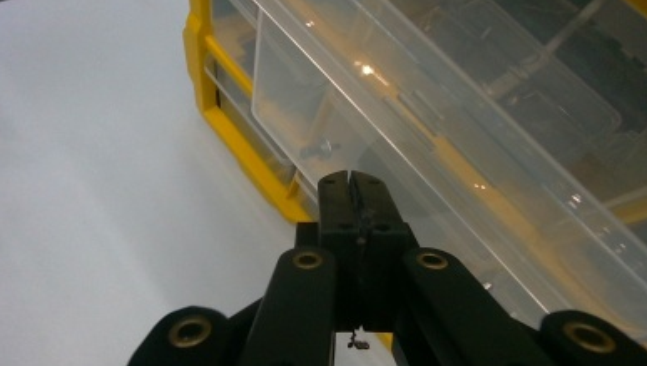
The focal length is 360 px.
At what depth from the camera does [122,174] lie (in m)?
0.337

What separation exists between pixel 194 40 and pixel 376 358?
30.7 cm

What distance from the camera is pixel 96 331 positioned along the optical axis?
11.10 inches

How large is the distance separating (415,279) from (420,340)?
1.3 cm

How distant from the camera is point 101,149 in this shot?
1.123 ft

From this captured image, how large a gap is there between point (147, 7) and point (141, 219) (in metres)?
0.267

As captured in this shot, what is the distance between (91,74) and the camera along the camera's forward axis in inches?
14.66

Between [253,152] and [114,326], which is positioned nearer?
[114,326]

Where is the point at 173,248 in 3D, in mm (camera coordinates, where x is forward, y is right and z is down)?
(321, -135, 58)

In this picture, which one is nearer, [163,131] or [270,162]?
[270,162]

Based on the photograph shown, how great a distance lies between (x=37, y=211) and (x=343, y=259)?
1.114 feet

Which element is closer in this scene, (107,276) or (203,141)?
(107,276)

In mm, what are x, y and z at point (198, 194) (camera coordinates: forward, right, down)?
(346, -121, 11)

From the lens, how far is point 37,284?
0.285 metres

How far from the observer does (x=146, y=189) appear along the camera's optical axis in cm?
33.6

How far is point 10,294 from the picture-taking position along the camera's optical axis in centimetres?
27.8

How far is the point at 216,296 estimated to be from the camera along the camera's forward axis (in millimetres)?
313
